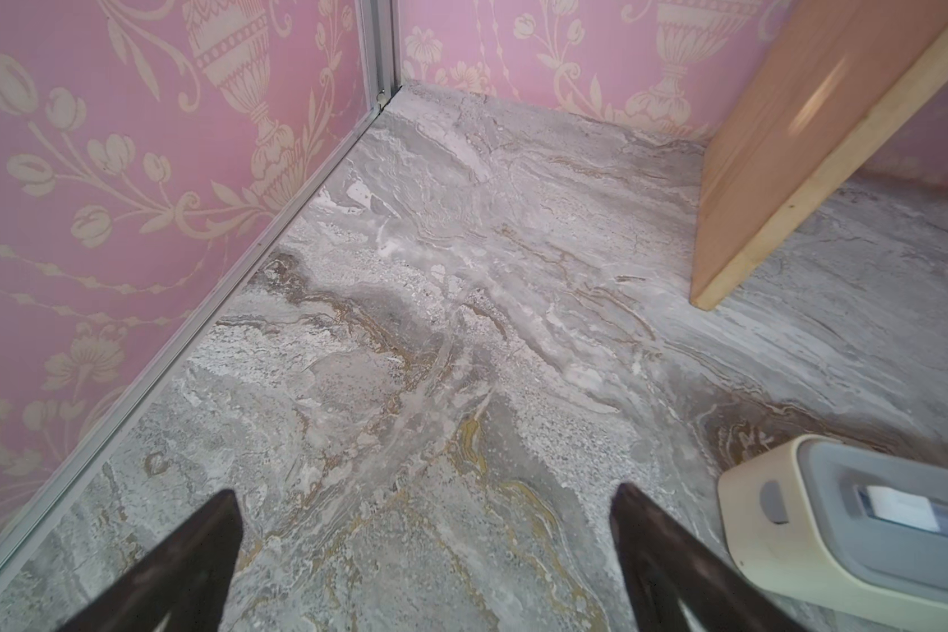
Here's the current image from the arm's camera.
The displacement from the fingertips to the cream dispenser box @ (848, 530) in the end-effector frame is 6.4 inches to the right, 2.2 inches down and 1.1 inches forward.
